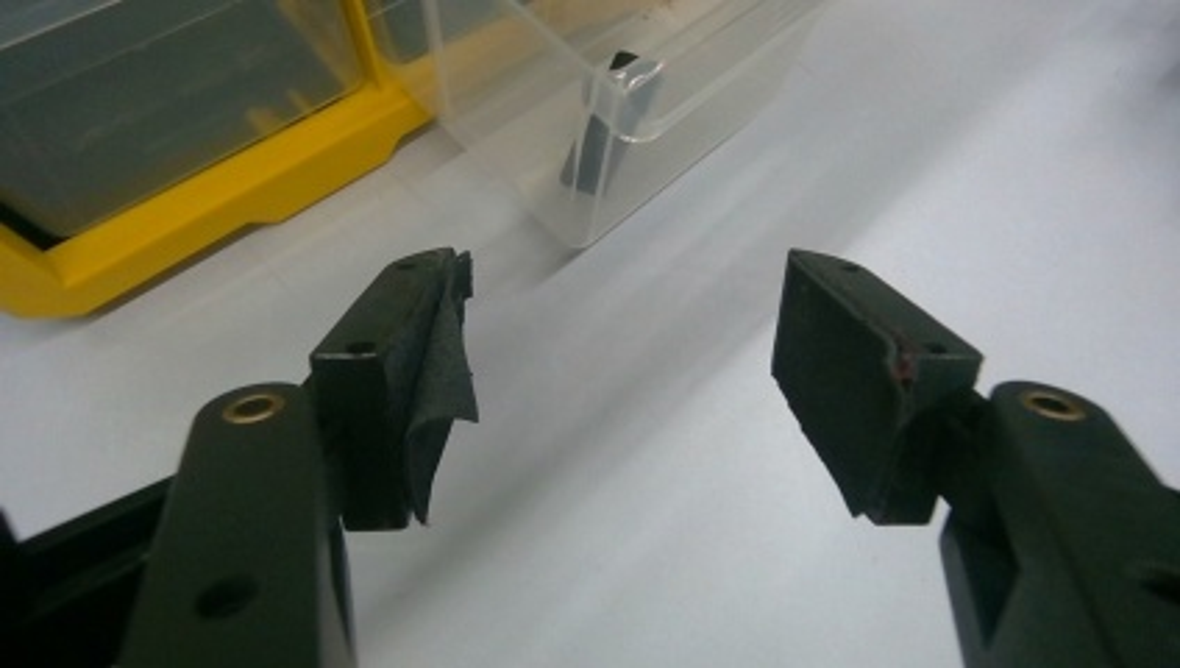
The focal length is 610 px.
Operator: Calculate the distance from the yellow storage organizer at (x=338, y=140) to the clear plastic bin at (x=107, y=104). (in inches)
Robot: Best guess: 2.6 in.
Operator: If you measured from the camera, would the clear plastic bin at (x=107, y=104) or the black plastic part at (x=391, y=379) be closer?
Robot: It's the black plastic part.
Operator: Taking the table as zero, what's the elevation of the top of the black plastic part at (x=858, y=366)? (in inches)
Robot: It reaches 4.8 in.
